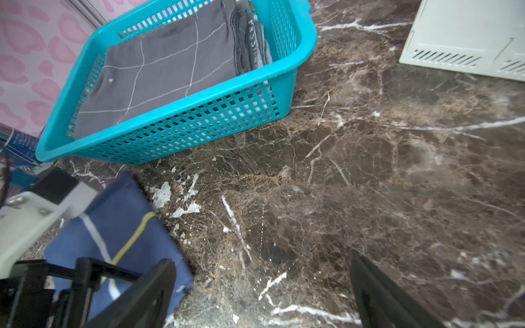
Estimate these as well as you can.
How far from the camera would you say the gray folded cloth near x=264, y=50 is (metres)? 0.289 m.
